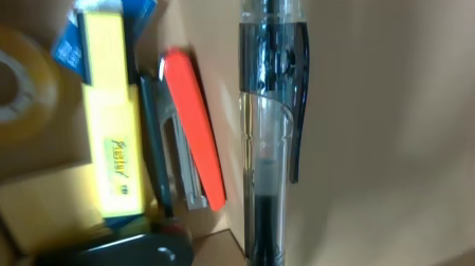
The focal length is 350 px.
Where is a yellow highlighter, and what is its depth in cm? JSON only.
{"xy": [109, 80], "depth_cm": 15.9}
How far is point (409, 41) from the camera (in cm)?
12.8
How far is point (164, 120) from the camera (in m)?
0.191
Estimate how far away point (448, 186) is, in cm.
17.2
